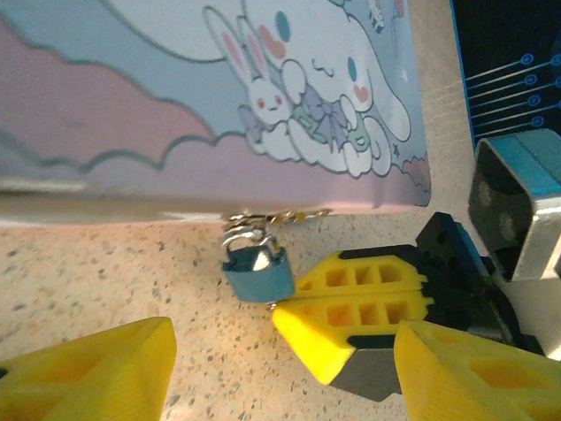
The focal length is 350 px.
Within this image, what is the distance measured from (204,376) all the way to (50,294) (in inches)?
2.72

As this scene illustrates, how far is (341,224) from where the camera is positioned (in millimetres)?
236

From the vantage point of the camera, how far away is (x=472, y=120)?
25.42 inches

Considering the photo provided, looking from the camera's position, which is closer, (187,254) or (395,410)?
(187,254)

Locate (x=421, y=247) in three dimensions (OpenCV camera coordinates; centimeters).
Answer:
(7.7, 2.0, 18.8)

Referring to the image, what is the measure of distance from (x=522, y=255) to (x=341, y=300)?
0.07m

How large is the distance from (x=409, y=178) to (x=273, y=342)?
0.340 feet

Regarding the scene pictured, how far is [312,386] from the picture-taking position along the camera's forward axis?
7.57 inches

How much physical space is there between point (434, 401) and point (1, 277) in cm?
11.7

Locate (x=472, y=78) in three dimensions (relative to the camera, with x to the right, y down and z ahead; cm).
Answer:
(36.3, -25.0, 64.4)

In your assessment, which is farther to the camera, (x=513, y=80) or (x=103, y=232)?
(x=513, y=80)

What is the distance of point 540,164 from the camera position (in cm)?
10.9

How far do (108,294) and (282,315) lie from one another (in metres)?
0.07

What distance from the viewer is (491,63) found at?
62.4cm

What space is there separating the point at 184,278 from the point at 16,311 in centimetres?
5.7

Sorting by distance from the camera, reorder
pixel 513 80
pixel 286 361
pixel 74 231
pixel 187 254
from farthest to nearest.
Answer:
pixel 513 80, pixel 286 361, pixel 187 254, pixel 74 231

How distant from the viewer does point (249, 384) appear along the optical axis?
0.523ft

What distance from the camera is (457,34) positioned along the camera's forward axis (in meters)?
0.64

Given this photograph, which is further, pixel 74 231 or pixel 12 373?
pixel 74 231

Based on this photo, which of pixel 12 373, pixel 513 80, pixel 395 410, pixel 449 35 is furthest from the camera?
pixel 513 80

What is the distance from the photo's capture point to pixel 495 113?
0.62 metres

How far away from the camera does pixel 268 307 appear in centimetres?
17.5

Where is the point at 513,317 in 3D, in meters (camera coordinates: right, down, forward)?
(0.098, 0.045, 0.143)
